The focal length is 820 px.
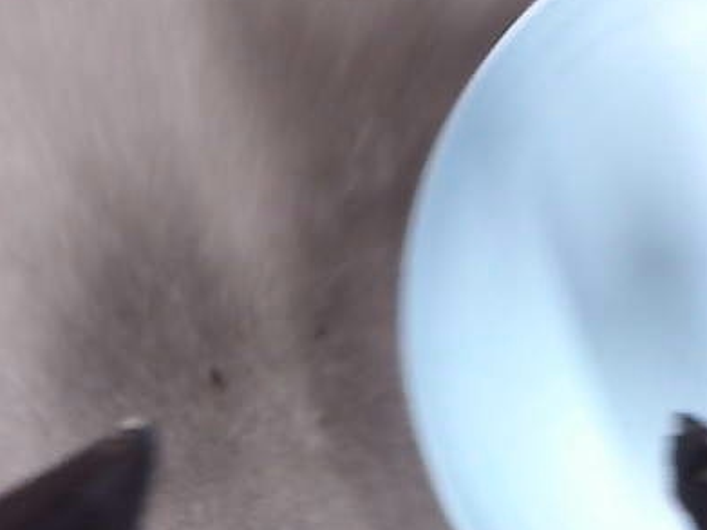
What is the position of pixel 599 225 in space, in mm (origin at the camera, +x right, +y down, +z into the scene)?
(63, -10, 205)

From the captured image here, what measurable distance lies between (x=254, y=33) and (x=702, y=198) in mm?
127

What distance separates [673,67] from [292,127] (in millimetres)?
101

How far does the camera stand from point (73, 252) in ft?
0.737

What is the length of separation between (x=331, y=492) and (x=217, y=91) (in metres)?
0.111

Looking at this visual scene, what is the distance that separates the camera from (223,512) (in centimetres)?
20.8

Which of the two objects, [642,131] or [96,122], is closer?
[642,131]

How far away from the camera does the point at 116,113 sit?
230 millimetres

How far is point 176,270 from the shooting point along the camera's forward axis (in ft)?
0.723

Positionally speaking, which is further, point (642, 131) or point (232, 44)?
point (232, 44)

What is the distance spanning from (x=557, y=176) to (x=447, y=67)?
42 millimetres

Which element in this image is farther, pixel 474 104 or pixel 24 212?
pixel 24 212

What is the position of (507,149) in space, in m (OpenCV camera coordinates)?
(0.038, -0.029, 0.204)

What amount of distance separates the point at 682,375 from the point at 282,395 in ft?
0.329

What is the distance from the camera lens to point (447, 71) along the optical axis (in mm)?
220

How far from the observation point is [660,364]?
198mm

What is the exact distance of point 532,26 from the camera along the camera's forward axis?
0.193m

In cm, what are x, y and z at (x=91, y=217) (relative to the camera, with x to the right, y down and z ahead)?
(-6.9, -1.2, 22.6)

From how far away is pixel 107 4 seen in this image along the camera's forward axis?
0.235m

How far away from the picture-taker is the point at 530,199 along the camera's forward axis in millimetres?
207

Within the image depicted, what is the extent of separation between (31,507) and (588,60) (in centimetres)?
16.3
